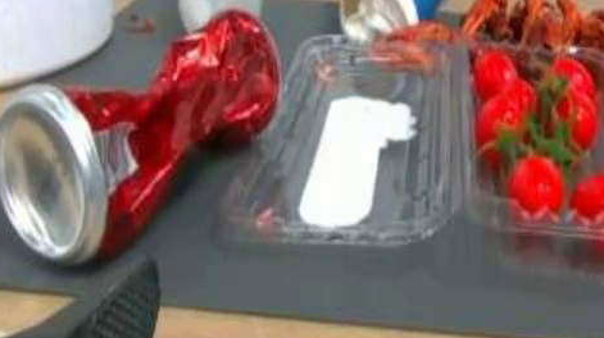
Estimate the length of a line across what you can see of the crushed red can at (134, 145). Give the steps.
Real span ≈ 14.0 cm
Opposite edges: (0, 196), (279, 92)
Apparent span = √((279 - 0)² + (196 - 92)²) = 298 px
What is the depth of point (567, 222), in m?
0.250
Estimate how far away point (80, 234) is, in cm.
24.8
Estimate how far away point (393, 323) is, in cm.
25.0
